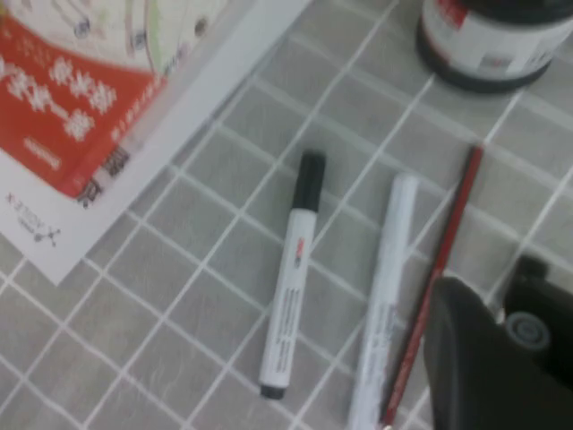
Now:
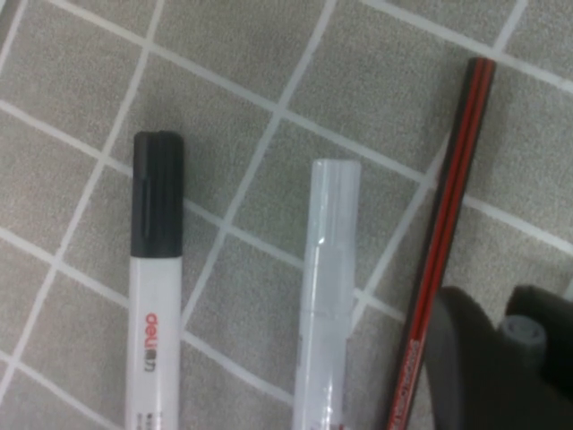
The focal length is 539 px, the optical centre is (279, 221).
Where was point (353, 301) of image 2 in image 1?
[405, 250]
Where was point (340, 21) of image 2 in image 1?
[413, 117]
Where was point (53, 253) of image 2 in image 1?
[239, 208]
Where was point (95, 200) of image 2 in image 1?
[270, 183]
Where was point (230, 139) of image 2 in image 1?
[350, 162]
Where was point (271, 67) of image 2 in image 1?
[376, 132]
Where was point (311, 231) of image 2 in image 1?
[390, 208]
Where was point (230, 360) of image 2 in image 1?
[333, 275]
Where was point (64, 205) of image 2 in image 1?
[251, 184]
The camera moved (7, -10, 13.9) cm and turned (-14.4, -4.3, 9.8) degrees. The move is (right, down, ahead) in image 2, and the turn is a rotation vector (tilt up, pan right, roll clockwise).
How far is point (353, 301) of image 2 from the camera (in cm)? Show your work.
Same point in image 1: (405, 250)
Lens distortion: small
Without the rotation = (405, 250) rotated by (14.4, 4.3, -9.8) degrees = (443, 86)
Parallax in y = 86 - 301 = -215 px
Pixels from centre = 86 - 221 = -135 px
Depth = (focal length * move down - pixels from centre * move ahead) / parallax = (539 * (-10) - (-135) * 13.9) / (-215) = (-5390 - (-1876.5)) / (-215) = -3513.5 / (-215) = 16.3 cm
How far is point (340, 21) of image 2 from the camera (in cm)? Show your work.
Same point in image 1: (413, 117)
Lens distortion: small
Without the rotation = (413, 117) rotated by (14.4, 4.3, -9.8) degrees = (437, -66)
Parallax in x = 437 - 340 = 97 px
Pixels from centre = 437 - 279 = 158 px
Depth = (focal length * move right - pixels from centre * move ahead) / parallax = (539 * 7 - 158 * 13.9) / 97 = (3773 - 2196.2) / 97 = 1576.8 / 97 = 16.3 cm
